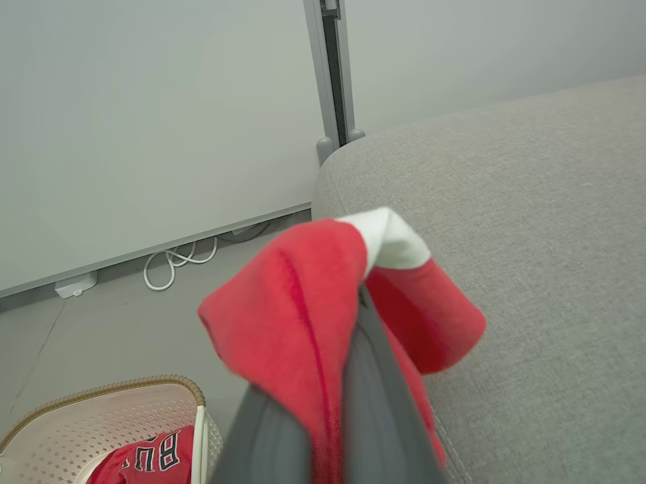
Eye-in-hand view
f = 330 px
Could you check which is nearer to the camera, pixel (233, 235) or pixel (544, 187)? Pixel (544, 187).
Need depth of pixel (6, 165) from the camera. Roughly is fine. 0.63 m.
Check whether the distance from the camera to pixel (478, 185) is below 0.2 m. (Y/N) N.
Work out how far pixel (31, 229) is from the camera's viewpoint. Roughly is fine. 0.72 m.
Compute the norm of the vector from pixel (478, 185) to pixel (544, 187). Roughly is fine. 0.06 m.
I need the actual distance from pixel (31, 229) to pixel (270, 85), not the on-screen one. Roughly is fine. 0.62 m.
Determine the distance from pixel (6, 165) to pixel (145, 78). Roughly is fine. 0.33 m.
In this image, is pixel (145, 78) over 1 m away from the camera? (Y/N) N.
